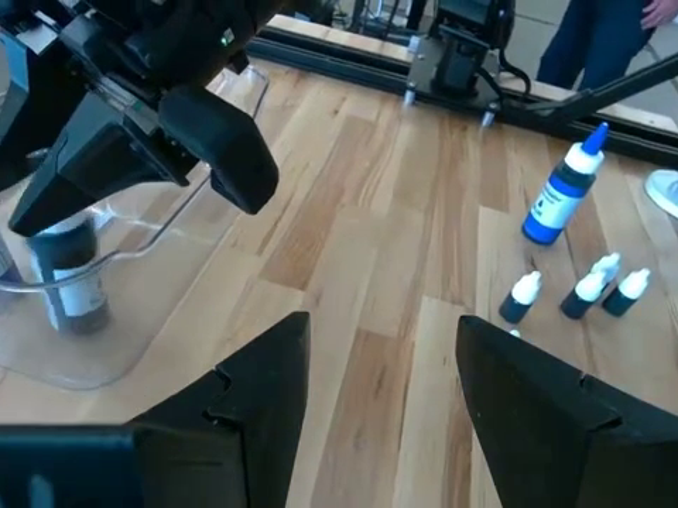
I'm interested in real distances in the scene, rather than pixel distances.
The distance from the spot at column 319, row 321 to the spot at column 588, row 383 is 26.8 cm.
The direct distance between the spot at column 50, row 360 and the dark bottle seen at column 68, row 271 works out to 6.2 cm.
Straight-line distance, the spot at column 507, row 172 to the spot at column 34, row 302: 47.2 cm.
Looking through the camera, the dark bottle seen at column 68, row 271 is about 26.1 cm away.
As the crow flies, the spot at column 95, row 57 to the spot at column 250, row 318 is 18.4 cm.
Seen from the camera, the spot at column 50, row 360 lies at a depth of 27.9 cm.
Looking through the camera, the spot at column 250, row 318 is about 32.5 cm away.
